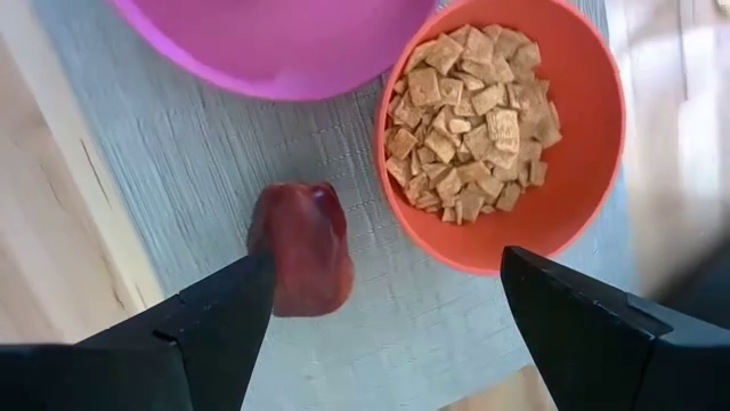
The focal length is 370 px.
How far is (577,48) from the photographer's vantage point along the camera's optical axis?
0.690 ft

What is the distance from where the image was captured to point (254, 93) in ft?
0.654

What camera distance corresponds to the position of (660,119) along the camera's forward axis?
311mm

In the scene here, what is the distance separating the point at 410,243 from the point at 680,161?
0.857ft

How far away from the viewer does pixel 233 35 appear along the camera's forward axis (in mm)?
210

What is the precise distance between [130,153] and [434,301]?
0.224 meters

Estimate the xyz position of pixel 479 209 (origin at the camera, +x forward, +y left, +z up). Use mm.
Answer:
(246, -76, -2)

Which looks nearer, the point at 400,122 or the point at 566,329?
the point at 566,329

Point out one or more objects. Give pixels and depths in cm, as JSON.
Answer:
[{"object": "orange-red bowl", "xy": [509, 120], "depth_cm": 22.3}, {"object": "red apple", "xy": [303, 247], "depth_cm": 19.4}]

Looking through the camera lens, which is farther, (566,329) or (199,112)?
(199,112)

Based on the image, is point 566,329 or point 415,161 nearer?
point 566,329

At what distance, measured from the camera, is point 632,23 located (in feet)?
0.946

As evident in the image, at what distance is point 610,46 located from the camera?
28.7 cm

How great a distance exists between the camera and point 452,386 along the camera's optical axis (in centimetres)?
30.1

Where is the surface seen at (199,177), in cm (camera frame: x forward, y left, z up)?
(22.3, 9.9, 1.7)

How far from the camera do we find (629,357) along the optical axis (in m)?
0.065

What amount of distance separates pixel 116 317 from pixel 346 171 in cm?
16.7

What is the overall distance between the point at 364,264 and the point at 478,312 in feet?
0.347
